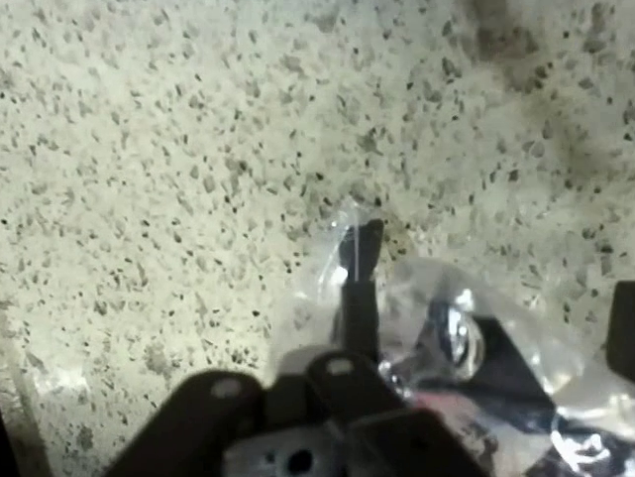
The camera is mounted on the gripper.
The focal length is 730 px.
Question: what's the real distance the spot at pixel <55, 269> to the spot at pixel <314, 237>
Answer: Approx. 114 mm

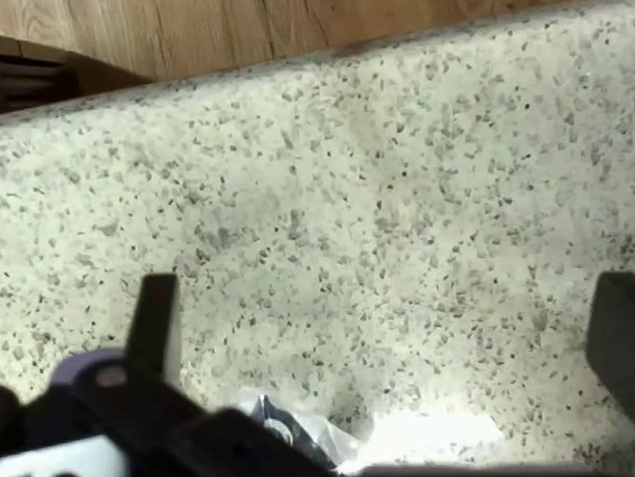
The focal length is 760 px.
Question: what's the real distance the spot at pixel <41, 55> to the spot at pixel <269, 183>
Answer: Approx. 777 mm

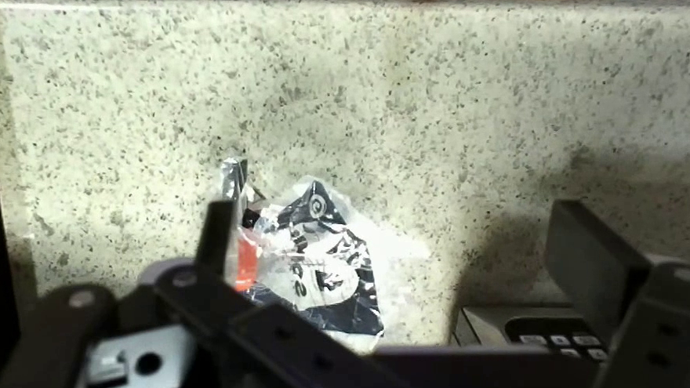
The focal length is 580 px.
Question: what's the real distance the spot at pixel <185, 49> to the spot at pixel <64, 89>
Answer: Approx. 94 mm

